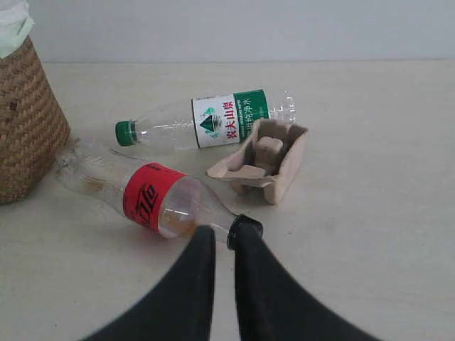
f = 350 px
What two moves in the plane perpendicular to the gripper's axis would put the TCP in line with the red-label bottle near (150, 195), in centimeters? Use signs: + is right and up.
(-6.6, -7.1)

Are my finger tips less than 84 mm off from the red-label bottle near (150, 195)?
no

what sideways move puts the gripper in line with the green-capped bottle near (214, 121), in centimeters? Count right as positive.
-1.1

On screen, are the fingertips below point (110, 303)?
no

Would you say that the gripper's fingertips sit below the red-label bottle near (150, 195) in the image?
yes

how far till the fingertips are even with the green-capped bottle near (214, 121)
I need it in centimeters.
30.8

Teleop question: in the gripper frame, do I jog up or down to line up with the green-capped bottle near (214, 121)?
down

